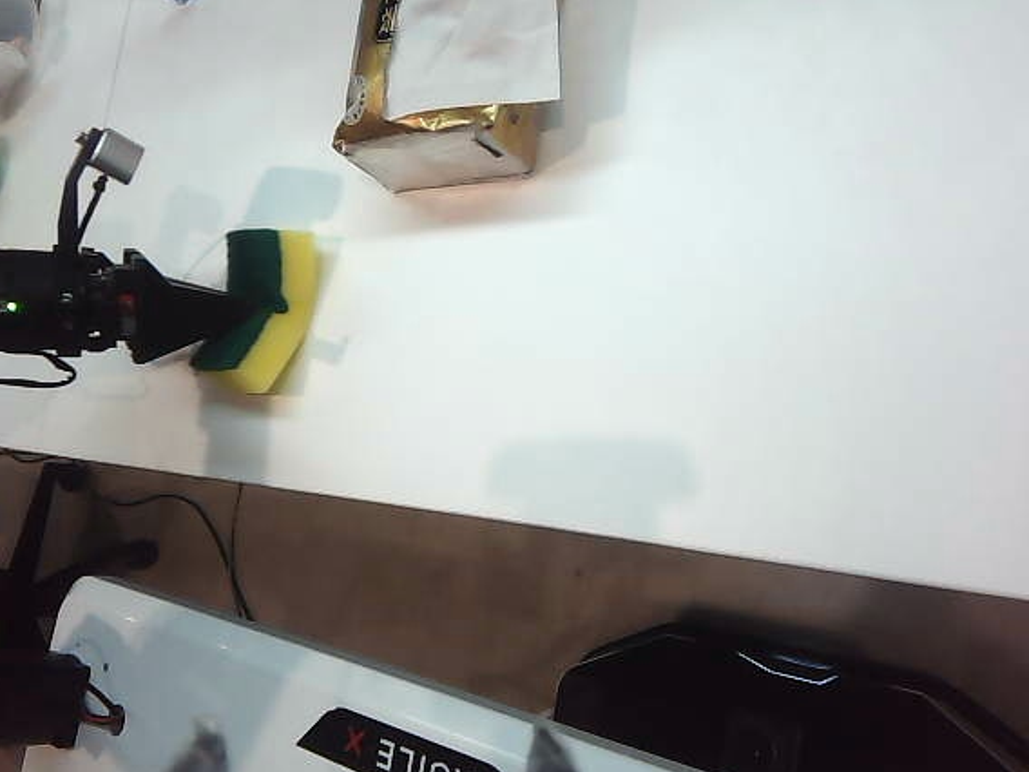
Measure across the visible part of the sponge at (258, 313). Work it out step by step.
True span ≈ 10.2 cm
Edges: (237, 388), (283, 230)
Span in the image = √((283 - 237)² + (388 - 230)²) = 165 px
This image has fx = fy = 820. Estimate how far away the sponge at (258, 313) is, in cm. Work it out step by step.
Depth = focal length · true span / span in the image = 820 · 10.2 / 165 = 50.7 cm
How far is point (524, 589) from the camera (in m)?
1.298
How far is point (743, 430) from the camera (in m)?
0.334
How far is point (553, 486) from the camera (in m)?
0.383
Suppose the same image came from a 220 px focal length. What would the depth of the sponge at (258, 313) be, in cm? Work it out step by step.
Depth = focal length · true span / span in the image = 220 · 10.2 / 165 = 13.6 cm
